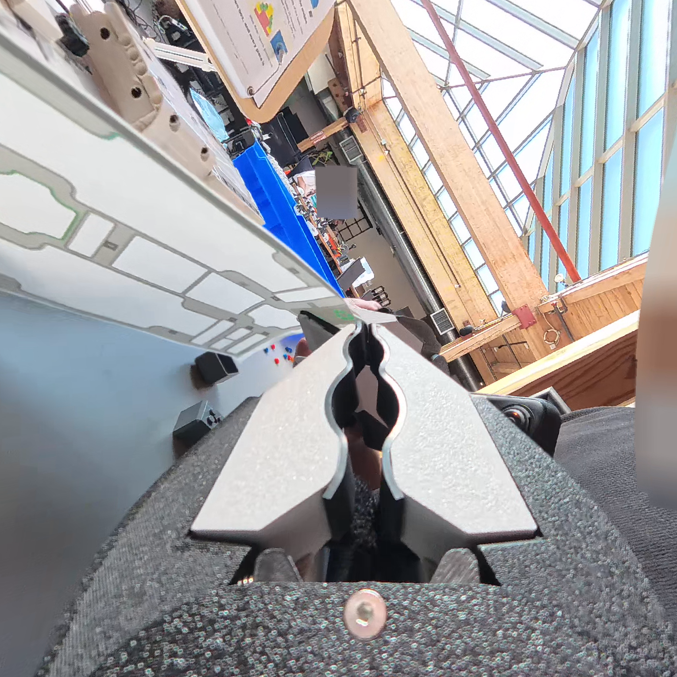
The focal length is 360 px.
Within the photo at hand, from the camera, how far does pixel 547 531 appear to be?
0.058m

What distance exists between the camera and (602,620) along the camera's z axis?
4.6 cm

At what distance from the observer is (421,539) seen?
6.6 cm

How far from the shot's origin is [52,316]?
193 mm

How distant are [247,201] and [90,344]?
6.73 inches

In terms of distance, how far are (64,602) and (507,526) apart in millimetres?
154

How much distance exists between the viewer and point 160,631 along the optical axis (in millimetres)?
47

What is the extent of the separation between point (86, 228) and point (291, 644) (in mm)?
129

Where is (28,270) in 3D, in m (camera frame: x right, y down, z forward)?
(-0.106, -0.022, 0.137)

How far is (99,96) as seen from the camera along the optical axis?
7.59 inches

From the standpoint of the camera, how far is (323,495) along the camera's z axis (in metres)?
0.068

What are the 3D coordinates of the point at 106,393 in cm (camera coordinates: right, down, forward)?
(-11.9, 3.0, 19.6)

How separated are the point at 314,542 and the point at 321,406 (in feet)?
0.109

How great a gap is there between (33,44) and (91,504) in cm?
18.2

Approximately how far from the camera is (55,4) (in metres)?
0.397

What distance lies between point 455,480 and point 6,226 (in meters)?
0.145

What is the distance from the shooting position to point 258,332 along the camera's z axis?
19.3cm

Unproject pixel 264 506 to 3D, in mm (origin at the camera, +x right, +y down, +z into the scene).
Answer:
(-14, 33, 67)
